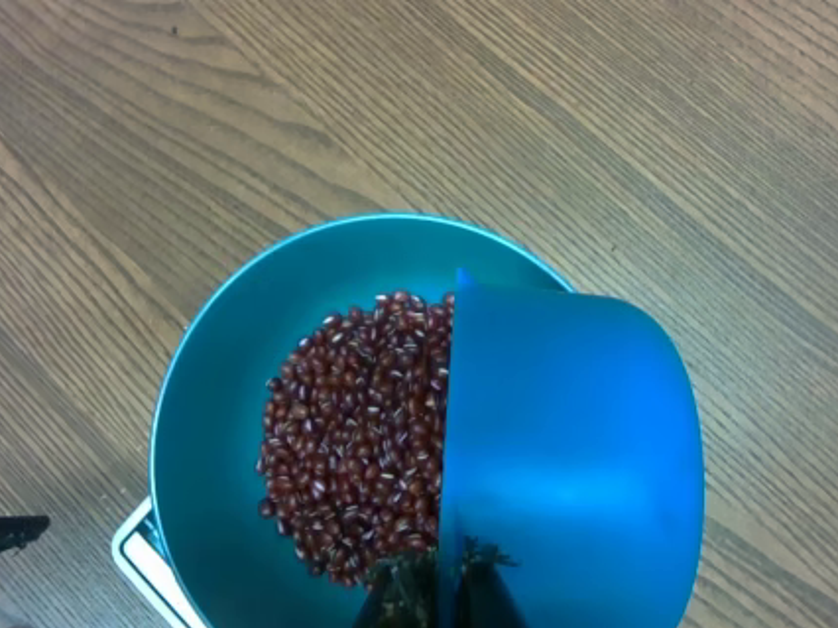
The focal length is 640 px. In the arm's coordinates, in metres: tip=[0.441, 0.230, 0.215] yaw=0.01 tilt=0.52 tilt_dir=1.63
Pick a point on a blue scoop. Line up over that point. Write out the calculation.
Blue scoop: at (573, 445)
Spot straight below the gripper: (471, 465)
Gap right in the picture ≈ 0.017 m
Gap up in the picture ≈ 0.020 m
Picture right, in the arm's axes = (cos(yaw), sin(yaw)) = (cos(0.01), sin(0.01)) = (1.000, 0.010)
Picture up, in the arm's axes = (-sin(yaw), cos(yaw)) = (-0.010, 1.000)
Move = gap right × picture right + gap up × picture up = 0.017 × (1.000, 0.010) + 0.020 × (-0.010, 1.000) = (0.017, 0.020) m
Goal = tip + move = (0.441, 0.230) + (0.017, 0.020) = (0.458, 0.250) m
Length of the move = √(0.017² + 0.020²) = 0.026 m
Lined up to begin with (within 0.02 m)? 0.026 ≥ 0.02, so no
